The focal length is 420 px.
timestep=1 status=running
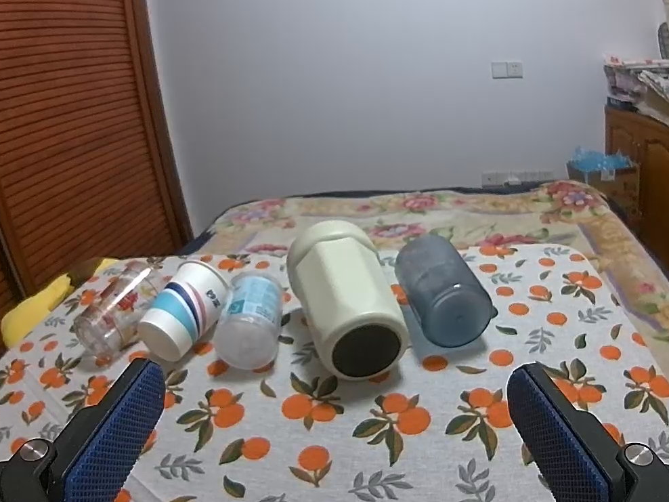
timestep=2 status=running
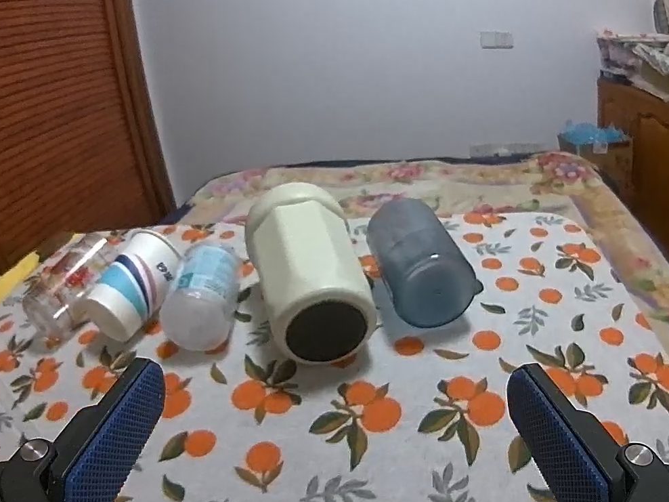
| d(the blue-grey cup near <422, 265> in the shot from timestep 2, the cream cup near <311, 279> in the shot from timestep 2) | 78 millimetres |
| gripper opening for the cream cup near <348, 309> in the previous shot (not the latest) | 71 millimetres |
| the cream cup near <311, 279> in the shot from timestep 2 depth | 254 millimetres |
